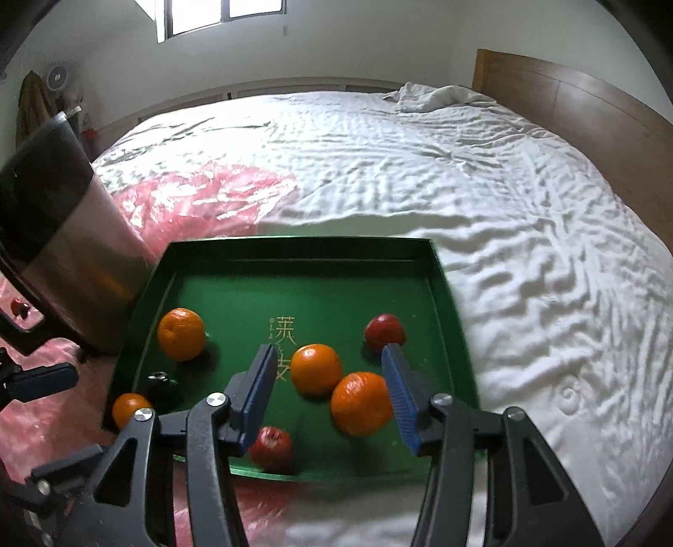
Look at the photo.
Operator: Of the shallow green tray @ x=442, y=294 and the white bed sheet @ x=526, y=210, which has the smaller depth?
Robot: Pretty sure it's the shallow green tray.
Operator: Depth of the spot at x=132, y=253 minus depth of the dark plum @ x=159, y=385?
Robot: Roughly 0.040 m.
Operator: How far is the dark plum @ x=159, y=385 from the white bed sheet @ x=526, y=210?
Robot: They're about 0.579 m apart.
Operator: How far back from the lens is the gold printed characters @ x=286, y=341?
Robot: The depth is 0.218 m.
